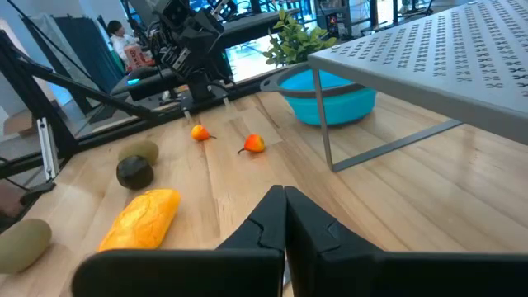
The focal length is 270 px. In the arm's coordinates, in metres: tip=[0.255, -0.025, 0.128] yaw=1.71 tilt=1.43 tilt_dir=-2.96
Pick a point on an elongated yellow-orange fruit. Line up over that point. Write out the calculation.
Elongated yellow-orange fruit: at (142, 223)
Going straight down, the gripper lands: below the picture
Error right in the picture ≈ -0.172 m
Error up in the picture ≈ 0.128 m
Picture right, in the arm's axes = (cos(yaw), sin(yaw)) = (cos(1.71), sin(1.71)) = (-0.139, 0.990)
Picture up, in the arm's axes = (-sin(yaw), cos(yaw)) = (-0.990, -0.139)
Move = error right × picture right + error up × picture up = -0.172 × (-0.139, 0.990) + 0.128 × (-0.990, -0.139) = (-0.103, -0.188) m
New position = tip + move = (0.255, -0.025) + (-0.103, -0.188) = (0.152, -0.213) m
Length of the move = √((-0.103)² + (-0.188)²) = 0.214 m
Lined up already (within 0.02 m)? 0.214 ≥ 0.02, so no
